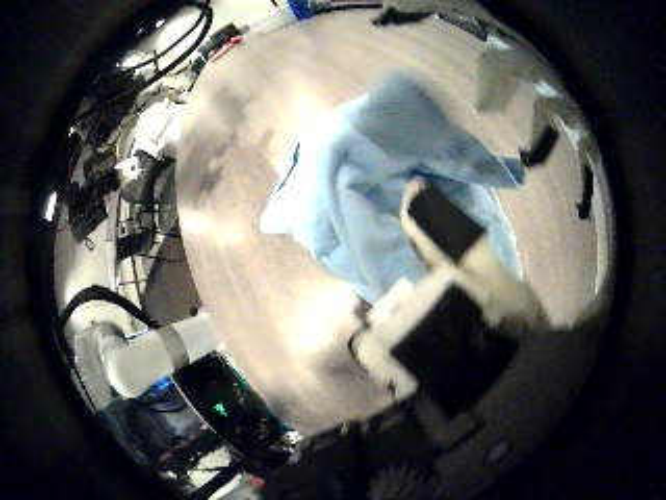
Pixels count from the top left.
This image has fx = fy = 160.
Question: camera to point x=254, y=284 distance pls
Answer in centimeters.
Answer: ~18.9 centimeters.

Question: How much farther from the camera is point x=223, y=369 than point x=325, y=367 (centimeters)?
Answer: ~16.6 centimeters.

Question: Please report the distance between the lens and point x=209, y=176. Answer in centimeters.
Answer: ~22.1 centimeters.

Question: What's the spatial distance between point x=309, y=346 and point x=254, y=284 (centimeters)?
Answer: ~10.4 centimeters.

Question: What is the Euclidean distance between point x=223, y=369 and point x=325, y=367 (centimeters)?
Answer: ~41.1 centimeters.

